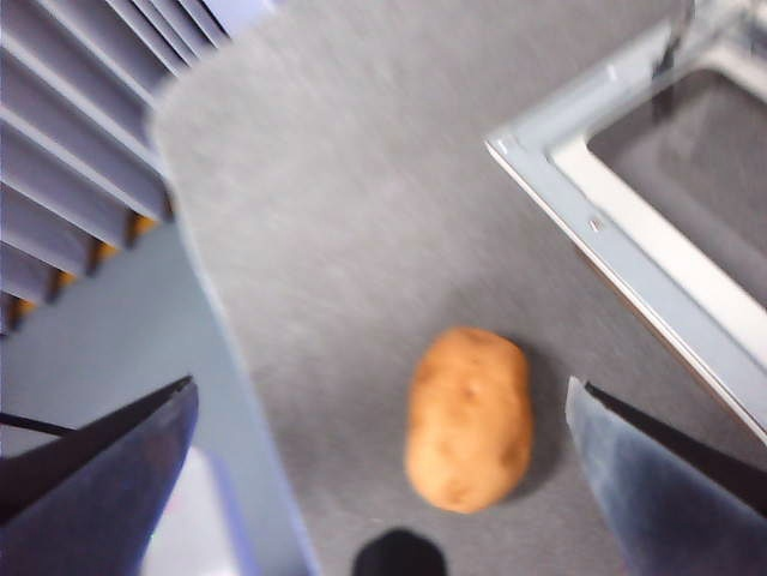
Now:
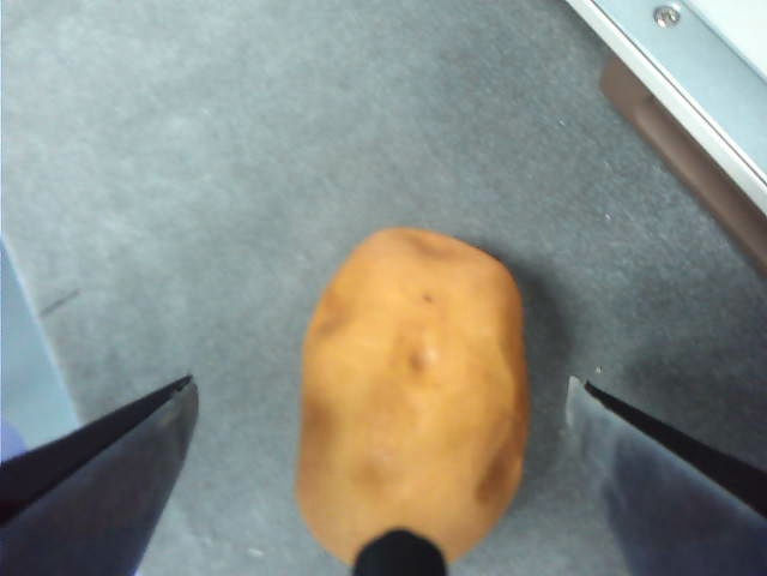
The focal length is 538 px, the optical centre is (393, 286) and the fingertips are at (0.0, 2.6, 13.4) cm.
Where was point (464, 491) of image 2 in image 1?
[494, 458]
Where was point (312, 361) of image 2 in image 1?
[414, 395]
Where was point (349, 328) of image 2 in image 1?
[434, 377]
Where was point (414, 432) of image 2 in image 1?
[467, 427]
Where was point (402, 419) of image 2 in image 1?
[461, 421]
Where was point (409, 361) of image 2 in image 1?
[465, 392]
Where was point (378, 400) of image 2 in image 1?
[449, 411]
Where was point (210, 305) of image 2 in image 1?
[351, 373]
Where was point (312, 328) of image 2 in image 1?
[413, 380]
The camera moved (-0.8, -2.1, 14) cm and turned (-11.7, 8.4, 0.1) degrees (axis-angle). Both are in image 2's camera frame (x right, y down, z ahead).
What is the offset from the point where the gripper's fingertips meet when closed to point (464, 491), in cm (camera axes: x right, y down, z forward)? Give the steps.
Same point in image 1: (494, 458)
Lens distortion: small
Corrected for the turn = (494, 458) rotated by (11.7, -8.4, -0.1) degrees = (411, 341)
Shift in y = 341 - 491 = -150 px
Pixels from centre = 341 - 286 = 55 px
Depth = (focal length * move down - pixels from centre * move ahead) / shift = (538 * (-2.1) - 55 * 14) / (-150) = (-1129.8 - 770) / (-150) = -1899.8 / (-150) = 12.7 cm
Right of the camera = (x - centre x) * depth / focal length = (464 - 393) * 12.7 / 538 = 1.7 cm
Down from the camera = (y - centre y) * depth / focal length = (491 - 286) * 12.7 / 538 = 4.8 cm
Offset = (right, down, depth) - fingertips = (1.7, 4.8, 12.7) - (0.0, 2.6, 13.4) = (1.7, 2.2, -0.7) cm
Between the fingers? maybe
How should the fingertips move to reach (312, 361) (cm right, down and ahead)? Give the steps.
Same point in image 1: (414, 395)
Lens distortion: small
Corrected for the turn = (414, 395) rotated by (11.7, -8.4, -0.1) degrees = (335, 284)
Shift in y = 284 - 361 = -77 px
Pixels from centre = 284 - 286 = -2 px
Depth = (focal length * move down - pixels from centre * move ahead) / shift = (538 * (-2.1) - (-2) * 14) / (-77) = (-1129.8 - (-28)) / (-77) = -1101.8 / (-77) = 14.3 cm
Right of the camera = (x - centre x) * depth / focal length = (312 - 393) * 14.3 / 538 = -2.2 cm
Down from the camera = (y - centre y) * depth / focal length = (361 - 286) * 14.3 / 538 = 2.0 cm
Offset = (right, down, depth) - fingertips = (-2.2, 2.0, 14.3) - (0.0, 2.6, 13.4) = (-2.2, -0.6, 0.9) cm
Between the fingers? maybe
